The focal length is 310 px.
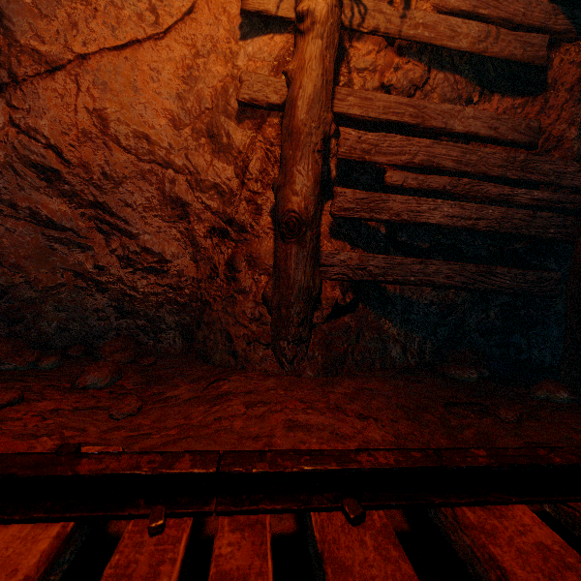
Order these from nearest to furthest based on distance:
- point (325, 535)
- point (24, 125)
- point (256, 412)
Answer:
1. point (325, 535)
2. point (256, 412)
3. point (24, 125)

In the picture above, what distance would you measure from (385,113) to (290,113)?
0.90 meters

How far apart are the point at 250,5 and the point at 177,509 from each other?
3185mm

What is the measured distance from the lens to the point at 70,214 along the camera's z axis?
2773 millimetres

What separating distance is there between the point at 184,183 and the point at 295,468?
8.62 ft

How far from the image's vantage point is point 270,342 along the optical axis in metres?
2.38

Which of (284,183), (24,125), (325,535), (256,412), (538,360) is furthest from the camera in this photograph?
(538,360)

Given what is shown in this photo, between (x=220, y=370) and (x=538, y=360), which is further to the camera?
(x=538, y=360)

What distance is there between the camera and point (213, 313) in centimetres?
272

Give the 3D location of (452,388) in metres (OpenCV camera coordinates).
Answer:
(1.30, 0.79, 2.46)

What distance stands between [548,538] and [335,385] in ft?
4.84

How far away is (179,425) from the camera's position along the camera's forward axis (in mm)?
1604

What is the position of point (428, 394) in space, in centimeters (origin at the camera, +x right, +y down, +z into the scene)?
(101, 76, 226)

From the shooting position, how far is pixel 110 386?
2.03 metres

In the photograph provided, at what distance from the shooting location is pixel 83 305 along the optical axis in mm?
2856

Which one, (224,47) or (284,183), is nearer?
(284,183)

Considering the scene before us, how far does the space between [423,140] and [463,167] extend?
43 centimetres

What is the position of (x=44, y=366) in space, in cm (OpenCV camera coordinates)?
(-170, 52, 219)

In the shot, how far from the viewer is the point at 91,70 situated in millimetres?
2495

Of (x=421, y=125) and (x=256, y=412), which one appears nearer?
(x=256, y=412)

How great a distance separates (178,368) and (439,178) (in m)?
2.70

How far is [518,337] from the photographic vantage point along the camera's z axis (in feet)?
11.6

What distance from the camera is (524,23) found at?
2605 mm
